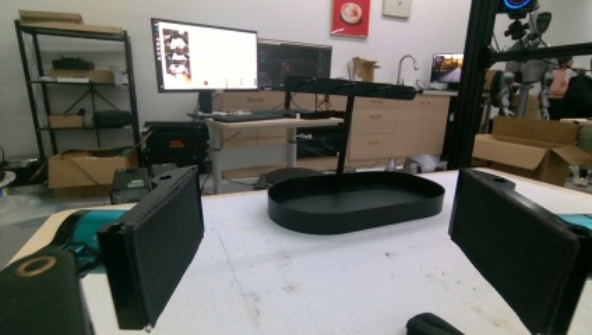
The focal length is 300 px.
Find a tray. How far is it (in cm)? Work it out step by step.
Location: (330, 204)
Opposite edges: (268, 209), (443, 196)
Apparent size = √((443 − 268)² + (209 − 196)²) = 175 px
Actual size ≈ 26.2 cm
Depth = focal length × actual size / apparent size = 300 × 26.2 / 175 = 44.9 cm
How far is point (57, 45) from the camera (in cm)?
249.0
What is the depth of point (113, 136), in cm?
276.8
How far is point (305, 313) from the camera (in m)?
0.251
